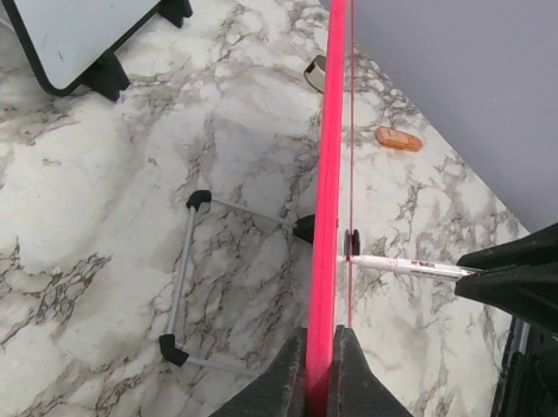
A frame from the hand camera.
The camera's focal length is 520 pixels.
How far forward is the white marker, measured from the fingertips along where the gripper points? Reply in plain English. The white marker: 12.8 cm.
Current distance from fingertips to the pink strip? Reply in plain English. Looks like 3.6 cm.
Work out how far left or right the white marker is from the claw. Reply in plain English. 6.4 cm right to line up with the white marker.
